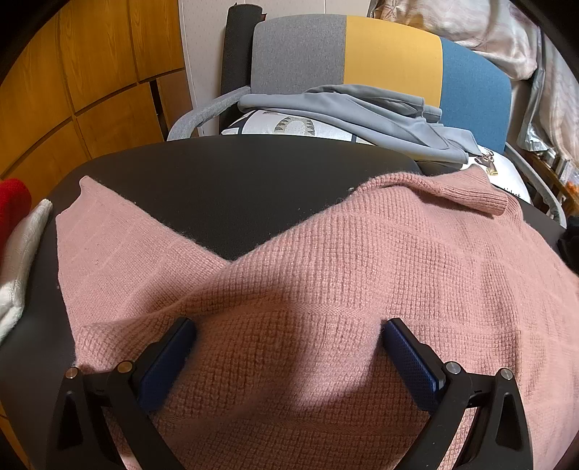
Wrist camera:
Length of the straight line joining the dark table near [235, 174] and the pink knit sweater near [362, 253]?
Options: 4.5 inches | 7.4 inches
7.4 inches
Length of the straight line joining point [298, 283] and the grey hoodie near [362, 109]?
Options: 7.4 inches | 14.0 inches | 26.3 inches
26.3 inches
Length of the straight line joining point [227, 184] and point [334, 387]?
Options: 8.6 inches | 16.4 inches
8.6 inches
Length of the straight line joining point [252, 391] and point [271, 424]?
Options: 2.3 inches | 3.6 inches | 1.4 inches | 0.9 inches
0.9 inches
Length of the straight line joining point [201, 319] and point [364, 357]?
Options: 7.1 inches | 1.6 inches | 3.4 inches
3.4 inches
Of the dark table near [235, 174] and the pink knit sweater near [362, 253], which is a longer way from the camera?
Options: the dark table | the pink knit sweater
the dark table
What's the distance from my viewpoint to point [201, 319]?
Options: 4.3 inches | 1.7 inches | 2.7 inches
4.3 inches
